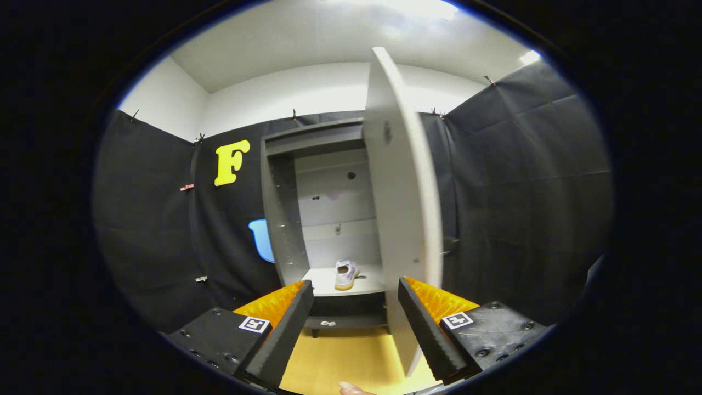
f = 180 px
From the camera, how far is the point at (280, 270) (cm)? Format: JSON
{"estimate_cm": 49}
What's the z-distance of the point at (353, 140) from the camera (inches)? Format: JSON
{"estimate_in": 21}
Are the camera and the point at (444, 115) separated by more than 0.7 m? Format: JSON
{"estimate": true}
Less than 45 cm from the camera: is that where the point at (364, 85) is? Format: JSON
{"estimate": false}
